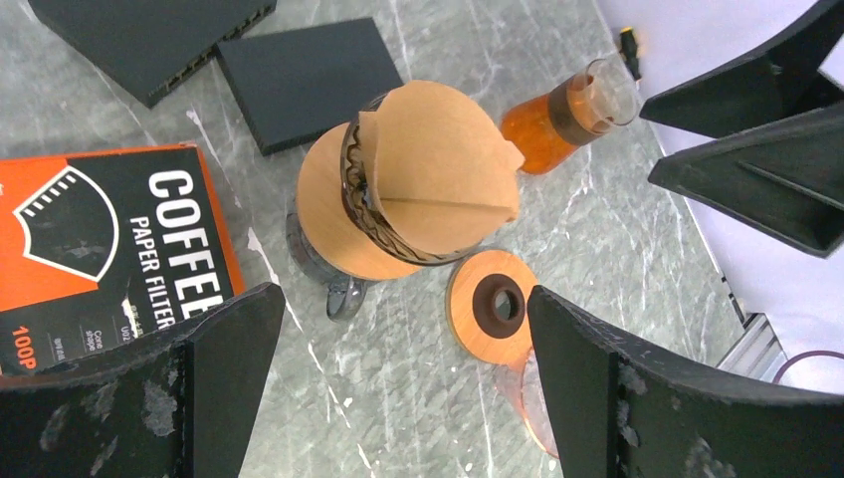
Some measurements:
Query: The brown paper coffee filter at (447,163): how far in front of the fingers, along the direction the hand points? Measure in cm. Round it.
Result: 14 cm.
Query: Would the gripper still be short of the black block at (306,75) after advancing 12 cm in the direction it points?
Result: Yep.
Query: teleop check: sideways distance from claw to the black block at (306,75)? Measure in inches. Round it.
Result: Left by 4 in.
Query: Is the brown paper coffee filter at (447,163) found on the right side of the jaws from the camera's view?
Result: Yep.
